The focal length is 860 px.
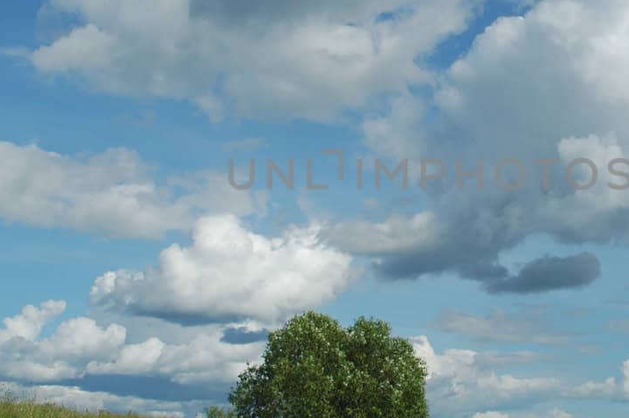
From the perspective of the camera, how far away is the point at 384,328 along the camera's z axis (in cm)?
3819

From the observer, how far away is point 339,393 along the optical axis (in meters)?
36.0

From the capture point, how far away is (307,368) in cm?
3630

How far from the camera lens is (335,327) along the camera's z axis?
38.5m

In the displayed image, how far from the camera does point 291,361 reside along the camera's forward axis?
124 ft

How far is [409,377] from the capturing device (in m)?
36.8

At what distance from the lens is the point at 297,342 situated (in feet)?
126
